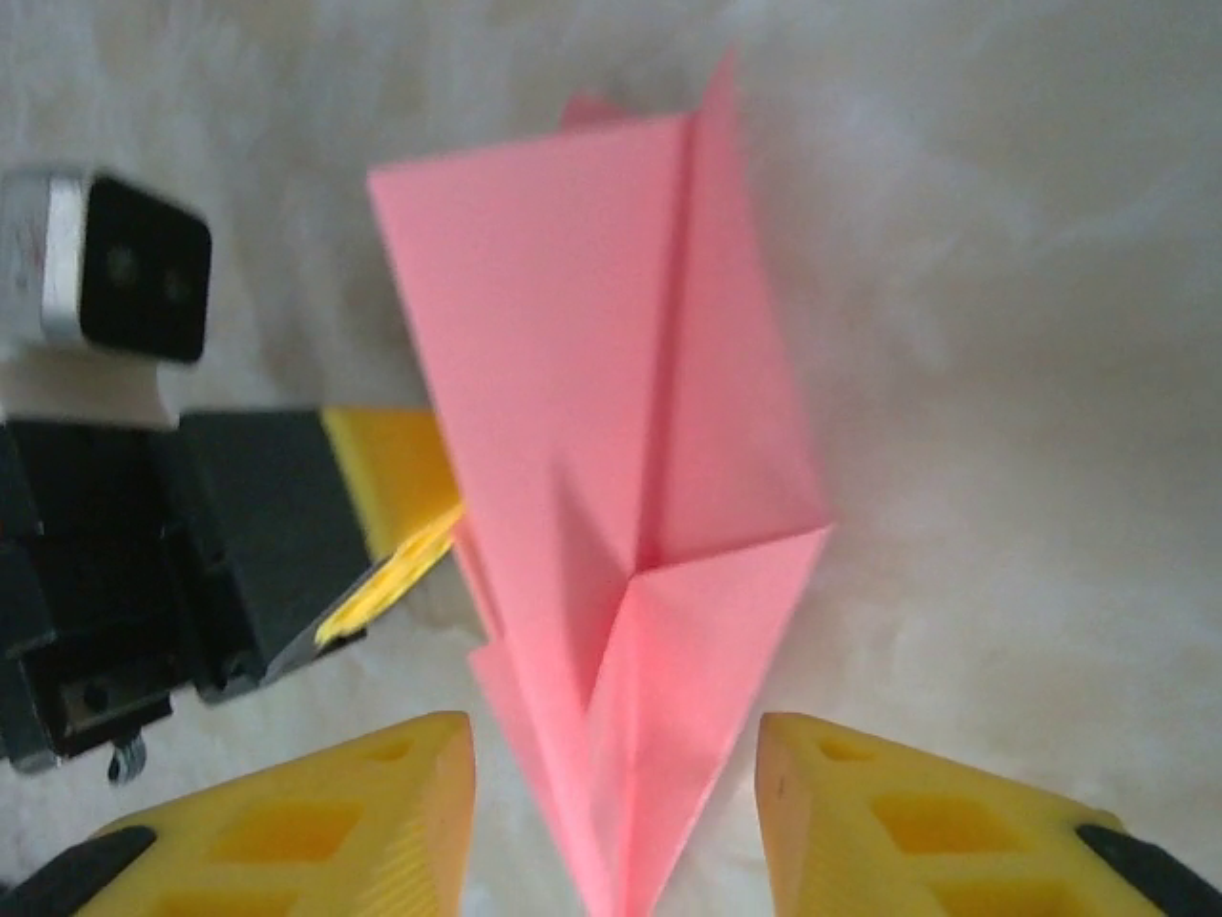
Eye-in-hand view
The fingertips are 0.078 meters off the table.
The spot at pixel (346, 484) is 0.055 meters above the table.
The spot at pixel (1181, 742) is 0.000 meters above the table.
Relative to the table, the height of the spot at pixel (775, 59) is 0.000 meters.
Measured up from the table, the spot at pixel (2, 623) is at 0.104 meters.
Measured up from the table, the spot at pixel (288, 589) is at 0.063 meters.
